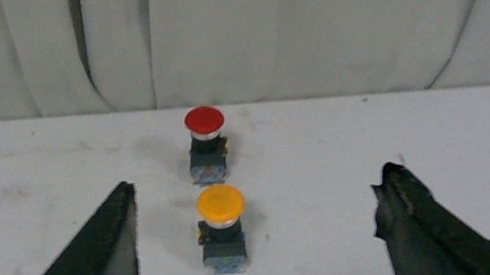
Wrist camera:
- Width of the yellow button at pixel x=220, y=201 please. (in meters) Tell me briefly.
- About 0.036 meters, judging by the image.
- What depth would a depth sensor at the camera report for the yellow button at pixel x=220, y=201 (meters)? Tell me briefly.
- 0.409 meters, roughly.
